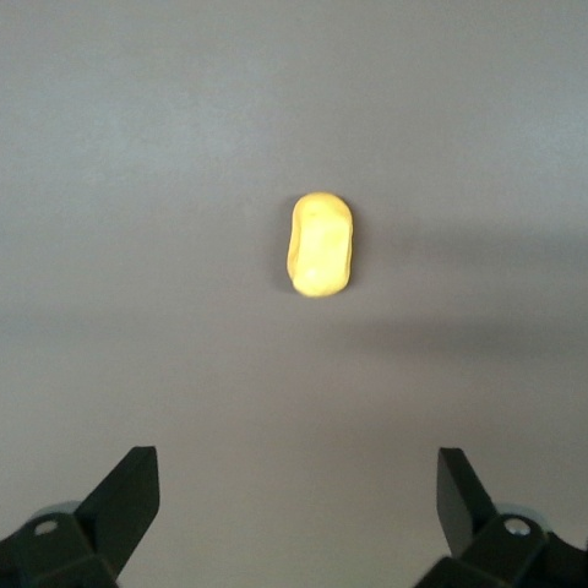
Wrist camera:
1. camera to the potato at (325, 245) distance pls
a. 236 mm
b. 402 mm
b
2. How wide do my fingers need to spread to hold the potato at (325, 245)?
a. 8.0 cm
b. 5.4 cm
b
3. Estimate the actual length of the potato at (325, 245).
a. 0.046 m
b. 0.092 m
b
